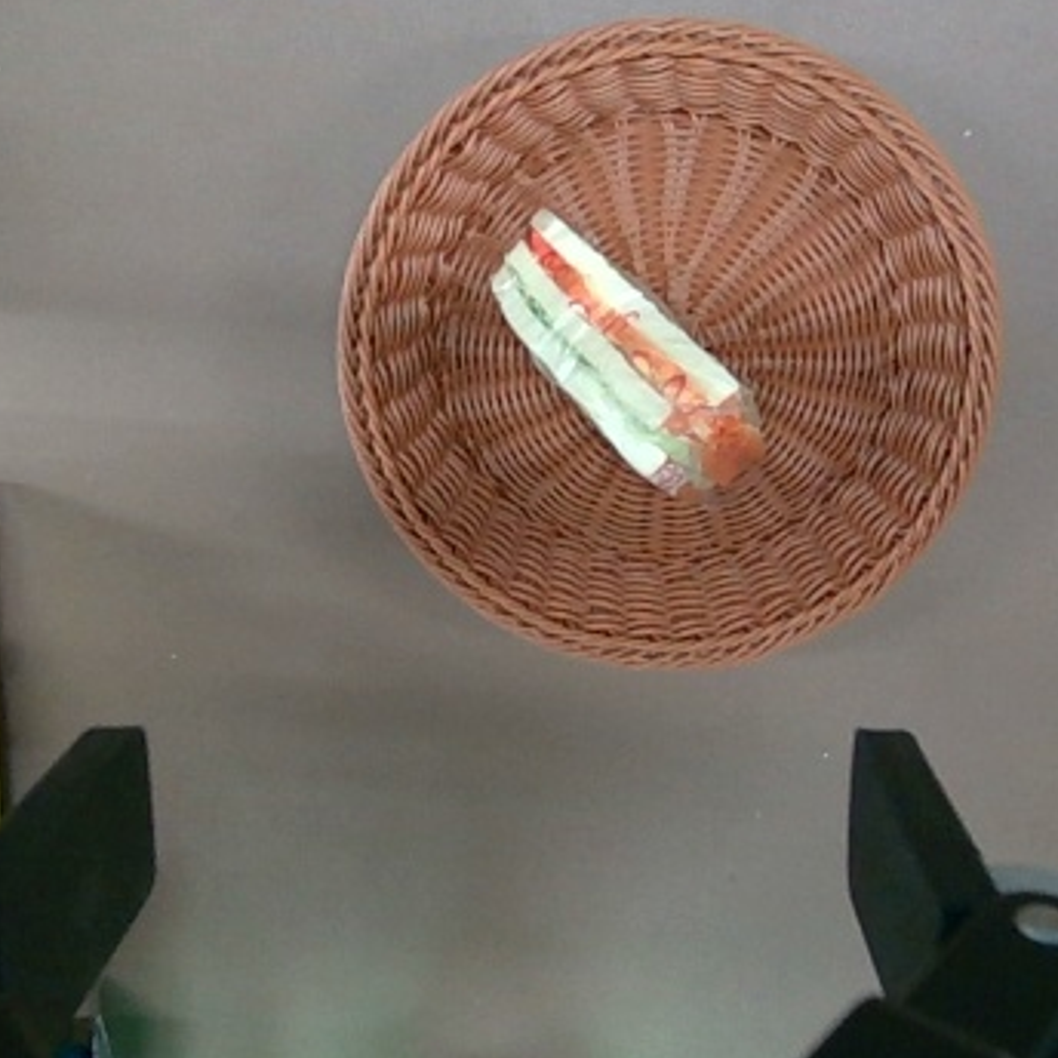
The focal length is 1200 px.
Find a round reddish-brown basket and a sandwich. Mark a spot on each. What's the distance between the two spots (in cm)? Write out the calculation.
Round reddish-brown basket: at (835, 226), depth: about 55.7 cm
Sandwich: at (628, 358), depth: about 48.4 cm
Offset in the image plane: about 11.6 cm
Depth offset = 55.7 - 48.4 = 7.3 cm
Distance = sqrt(offset in the image plane^2 + depth offset^2) = sqrt(11.6^2 + 7.3^2) = 13.7 cm
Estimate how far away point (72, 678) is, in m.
0.63
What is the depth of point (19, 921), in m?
0.12
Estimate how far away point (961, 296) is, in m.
0.53
